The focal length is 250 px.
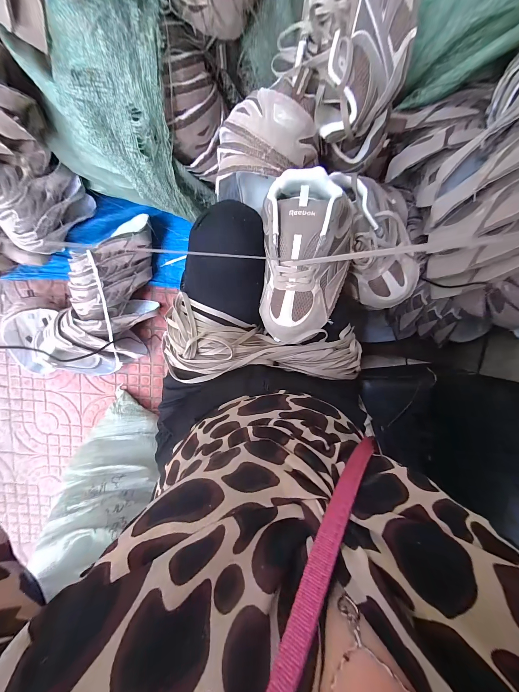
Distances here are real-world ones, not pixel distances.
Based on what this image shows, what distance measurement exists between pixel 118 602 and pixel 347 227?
0.407 metres

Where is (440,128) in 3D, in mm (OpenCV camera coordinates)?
(335, -404, 465)

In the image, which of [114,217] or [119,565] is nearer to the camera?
[119,565]

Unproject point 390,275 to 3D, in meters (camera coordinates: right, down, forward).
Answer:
(0.227, -0.122, 0.433)

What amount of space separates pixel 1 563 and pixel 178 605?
0.136 meters

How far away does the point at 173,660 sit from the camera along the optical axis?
0.339 feet

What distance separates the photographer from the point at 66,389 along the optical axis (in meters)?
0.898

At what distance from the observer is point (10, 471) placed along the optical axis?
94.3 cm

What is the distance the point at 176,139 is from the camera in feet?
1.297

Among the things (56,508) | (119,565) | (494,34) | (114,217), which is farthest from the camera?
(114,217)

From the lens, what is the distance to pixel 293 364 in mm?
384

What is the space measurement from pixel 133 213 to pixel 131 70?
51.2 centimetres

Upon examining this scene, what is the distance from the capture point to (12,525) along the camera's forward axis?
3.147 feet

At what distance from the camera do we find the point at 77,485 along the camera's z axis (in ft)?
2.126

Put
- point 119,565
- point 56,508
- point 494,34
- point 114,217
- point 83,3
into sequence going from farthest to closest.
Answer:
point 114,217, point 56,508, point 494,34, point 83,3, point 119,565

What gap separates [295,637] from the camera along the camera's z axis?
0.105 m

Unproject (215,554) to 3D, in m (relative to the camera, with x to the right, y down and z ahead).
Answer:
(-0.023, 0.107, 0.128)

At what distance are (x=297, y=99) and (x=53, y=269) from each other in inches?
34.66

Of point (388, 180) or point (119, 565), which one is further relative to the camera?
point (388, 180)

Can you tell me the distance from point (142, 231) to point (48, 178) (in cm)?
21.8

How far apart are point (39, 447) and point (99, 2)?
46.77 inches

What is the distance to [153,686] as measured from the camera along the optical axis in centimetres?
9.8
